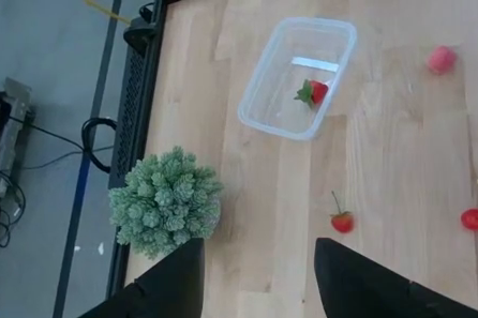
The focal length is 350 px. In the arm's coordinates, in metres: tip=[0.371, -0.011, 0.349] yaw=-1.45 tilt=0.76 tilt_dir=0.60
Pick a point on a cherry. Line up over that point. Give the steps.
Cherry: pixel (475, 217)
Spot straight below the gripper: (359, 294)
Gap right in the image ≈ 0.129 m
Gap up in the image ≈ 0.077 m
Image right, in the arm's axes = (cos(yaw), sin(yaw)) = (cos(-1.45), sin(-1.45)) = (0.121, -0.993)
Image up, in the arm's axes = (-sin(yaw), cos(yaw)) = (0.993, 0.121)
Move = gap right × image right + gap up × image up = 0.129 × (0.121, -0.993) + 0.077 × (0.993, 0.121) = (0.092, -0.119) m
Target = tip + move = (0.371, -0.011) + (0.092, -0.119) = (0.463, -0.130) m
Length of the move = √(0.092² + (-0.119)²) = 0.150 m
Lined up to begin with (within 0.02 m)? 0.150 ≥ 0.02, so no
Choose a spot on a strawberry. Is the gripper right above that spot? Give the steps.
Strawberry: pixel (312, 91)
Spot straight below the gripper: (359, 294)
Gap right in the image ≈ -0.031 m
Gap up in the image ≈ 0.271 m
Image right, in the arm's axes = (cos(yaw), sin(yaw)) = (cos(-1.45), sin(-1.45)) = (0.121, -0.993)
Image up, in the arm's axes = (-sin(yaw), cos(yaw)) = (0.993, 0.121)
Move = gap right × image right + gap up × image up = -0.031 × (0.121, -0.993) + 0.271 × (0.993, 0.121) = (0.265, 0.064) m
Target = tip + move = (0.371, -0.011) + (0.265, 0.064) = (0.636, 0.053) m
Length of the move = √(0.265² + 0.064²) = 0.273 m
Lined up (within 0.02 m)? 0.273 ≥ 0.02, so no
